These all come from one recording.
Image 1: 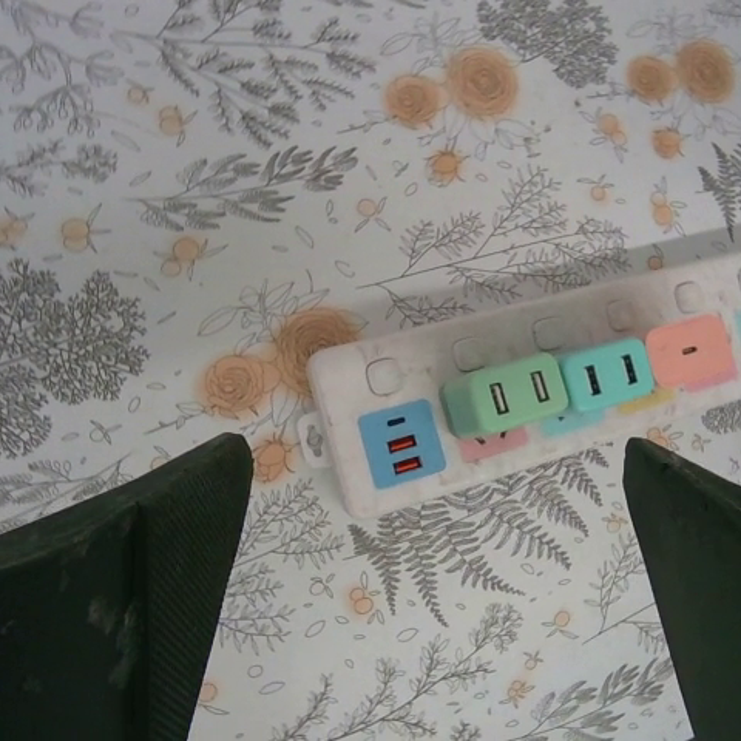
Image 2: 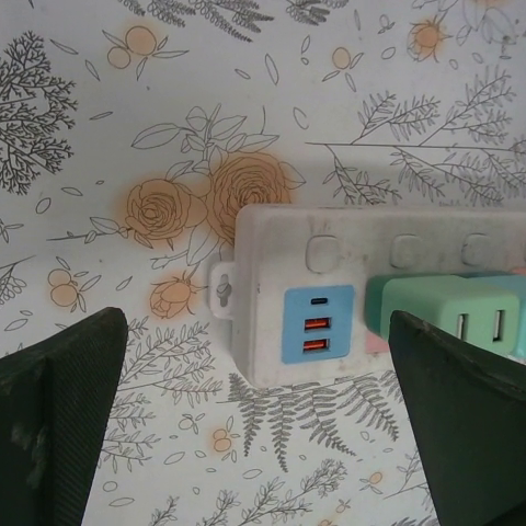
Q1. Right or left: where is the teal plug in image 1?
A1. Right.

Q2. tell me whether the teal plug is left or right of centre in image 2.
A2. Right.

